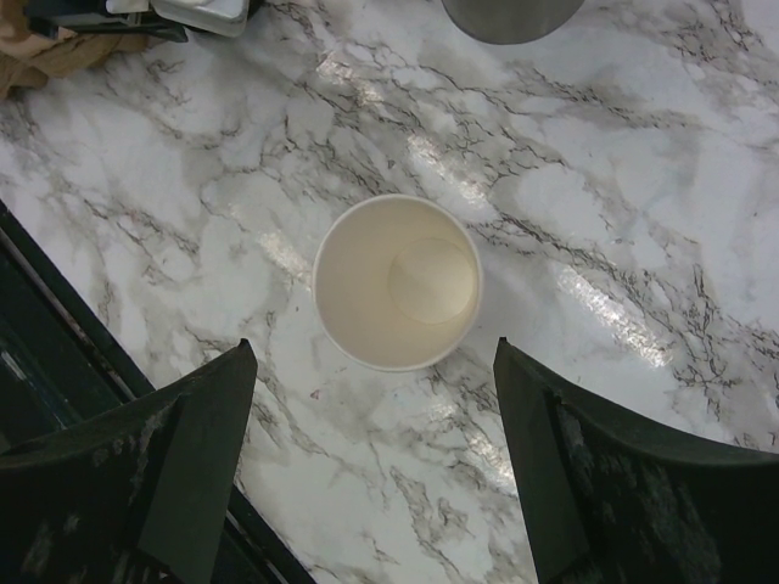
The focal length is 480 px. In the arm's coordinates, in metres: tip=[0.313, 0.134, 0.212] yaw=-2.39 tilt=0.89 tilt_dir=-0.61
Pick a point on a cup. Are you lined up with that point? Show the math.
Cup: pixel (398, 279)
Where the gripper would land if it went straight down: (451, 321)
Gap right in the image ≈ -0.040 m
Gap up in the image ≈ 0.030 m
Image right, in the arm's axes = (cos(yaw), sin(yaw)) = (cos(-2.39), sin(-2.39)) = (-0.731, -0.683)
Image up, in the arm's axes = (-sin(yaw), cos(yaw)) = (0.683, -0.731)
Move = gap right · image right + gap up · image up = -0.040 · (-0.731, -0.683) + 0.030 · (0.683, -0.731) = (0.050, 0.005) m
New position = tip + move = (0.313, 0.134) + (0.050, 0.005) = (0.363, 0.139) m
Distance to move = √(0.050² + 0.005²) = 0.050 m
Lined up (within 0.02 m)? 0.050 ≥ 0.02, so no
